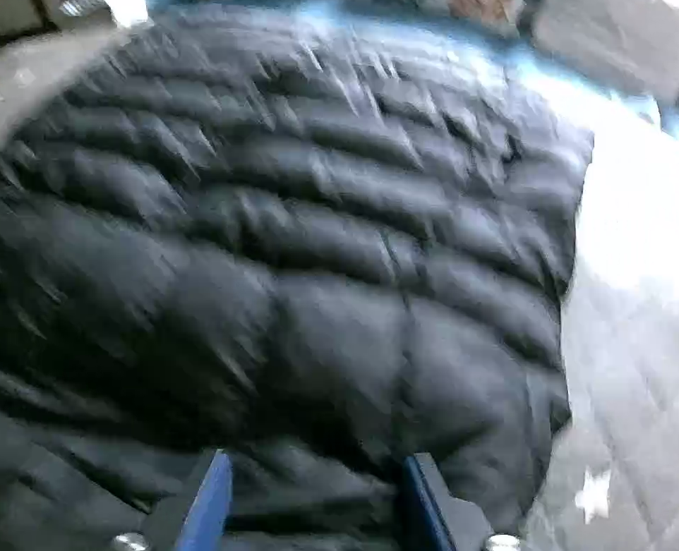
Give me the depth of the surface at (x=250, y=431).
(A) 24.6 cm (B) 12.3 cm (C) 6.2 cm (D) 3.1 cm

B

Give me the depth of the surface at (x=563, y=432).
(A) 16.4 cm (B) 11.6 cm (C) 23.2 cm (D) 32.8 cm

A

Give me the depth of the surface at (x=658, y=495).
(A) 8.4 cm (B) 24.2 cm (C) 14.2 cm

C

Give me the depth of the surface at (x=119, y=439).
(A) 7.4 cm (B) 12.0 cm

B

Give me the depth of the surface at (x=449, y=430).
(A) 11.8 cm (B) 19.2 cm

A

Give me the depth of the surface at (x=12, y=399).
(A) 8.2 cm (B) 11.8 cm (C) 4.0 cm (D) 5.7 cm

B

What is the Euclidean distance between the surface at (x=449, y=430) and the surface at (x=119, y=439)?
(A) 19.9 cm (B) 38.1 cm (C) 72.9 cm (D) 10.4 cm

D

